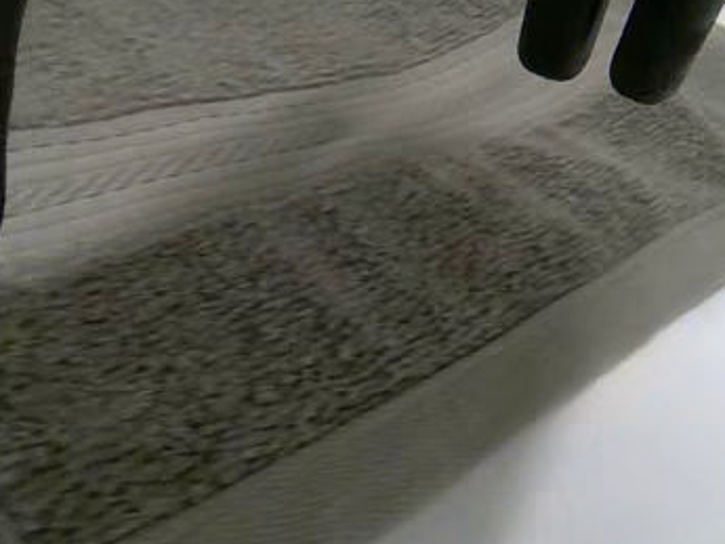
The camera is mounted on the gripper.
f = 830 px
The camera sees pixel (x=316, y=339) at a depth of 15.7 cm.
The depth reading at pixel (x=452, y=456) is 15.1 cm.
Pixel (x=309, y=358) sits 15.4 cm from the camera.
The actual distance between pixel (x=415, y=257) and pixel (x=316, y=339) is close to 3.6 cm.
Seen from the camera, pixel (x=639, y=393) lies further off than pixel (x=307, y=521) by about 4.8 cm.
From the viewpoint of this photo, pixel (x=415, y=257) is 18.3 cm away.
